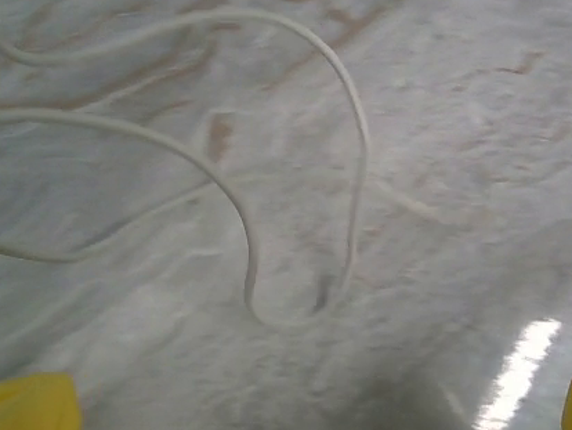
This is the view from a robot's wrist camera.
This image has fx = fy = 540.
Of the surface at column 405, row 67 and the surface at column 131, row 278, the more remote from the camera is the surface at column 405, row 67.
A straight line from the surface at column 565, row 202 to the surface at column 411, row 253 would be 1.8 inches long.
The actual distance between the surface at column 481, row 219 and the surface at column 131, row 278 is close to 3.3 inches.
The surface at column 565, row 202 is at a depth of 5.3 inches.
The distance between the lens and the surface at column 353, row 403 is 4.6 inches.
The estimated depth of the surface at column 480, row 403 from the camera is 4.7 inches.
